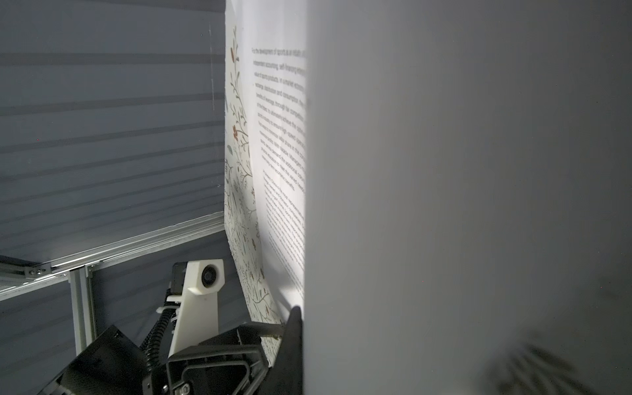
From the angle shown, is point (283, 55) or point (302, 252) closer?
point (283, 55)

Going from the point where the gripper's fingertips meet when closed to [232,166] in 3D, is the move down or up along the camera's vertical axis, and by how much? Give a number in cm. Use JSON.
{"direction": "up", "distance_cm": 8.5}

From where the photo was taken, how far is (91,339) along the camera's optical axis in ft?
1.694

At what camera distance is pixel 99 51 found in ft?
0.689

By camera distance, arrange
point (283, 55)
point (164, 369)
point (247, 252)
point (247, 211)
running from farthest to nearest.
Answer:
point (247, 252) → point (247, 211) → point (164, 369) → point (283, 55)

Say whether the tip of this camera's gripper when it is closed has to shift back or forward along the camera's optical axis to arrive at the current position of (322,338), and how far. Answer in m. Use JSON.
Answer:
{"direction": "back", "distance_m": 0.021}

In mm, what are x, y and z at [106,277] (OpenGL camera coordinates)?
(-537, -214, -597)

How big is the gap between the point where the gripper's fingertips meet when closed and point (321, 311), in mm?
59

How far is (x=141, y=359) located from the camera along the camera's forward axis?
22.2cm

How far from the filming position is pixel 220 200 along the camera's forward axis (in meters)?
0.646

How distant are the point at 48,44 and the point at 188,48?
4.33 inches

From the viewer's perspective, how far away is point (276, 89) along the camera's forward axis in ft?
0.421

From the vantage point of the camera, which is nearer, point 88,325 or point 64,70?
point 64,70

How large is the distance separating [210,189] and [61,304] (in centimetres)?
44.0

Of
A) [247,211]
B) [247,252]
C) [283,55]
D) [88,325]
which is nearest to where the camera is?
[283,55]

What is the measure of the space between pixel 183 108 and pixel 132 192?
23.2 cm

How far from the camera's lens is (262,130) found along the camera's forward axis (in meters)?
0.169

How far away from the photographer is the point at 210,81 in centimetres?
28.9

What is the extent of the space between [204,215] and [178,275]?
0.512 meters

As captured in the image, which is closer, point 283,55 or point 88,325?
point 283,55

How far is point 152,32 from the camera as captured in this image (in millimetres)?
215

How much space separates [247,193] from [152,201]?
35.0cm

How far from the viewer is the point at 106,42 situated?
0.676 ft

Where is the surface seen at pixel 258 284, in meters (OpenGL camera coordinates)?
(-0.076, -0.139, -0.359)

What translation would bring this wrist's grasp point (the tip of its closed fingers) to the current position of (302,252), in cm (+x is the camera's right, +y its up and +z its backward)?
(-0.2, 1.0, -6.6)

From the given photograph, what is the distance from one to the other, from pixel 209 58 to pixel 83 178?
28.0 centimetres

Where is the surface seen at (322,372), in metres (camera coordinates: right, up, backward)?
(0.005, -0.048, -0.063)
